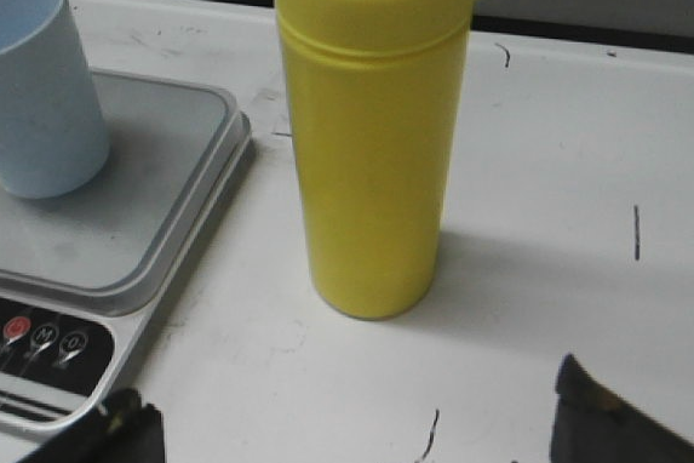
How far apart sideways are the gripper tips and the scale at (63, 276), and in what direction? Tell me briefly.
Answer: 12.8 centimeters left to line up with the scale at (63, 276).
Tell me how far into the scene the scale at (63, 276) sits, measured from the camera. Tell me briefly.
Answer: Roughly 26.7 centimeters.
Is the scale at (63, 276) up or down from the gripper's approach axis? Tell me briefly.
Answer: Shift down.
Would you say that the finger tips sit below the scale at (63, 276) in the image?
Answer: Yes.
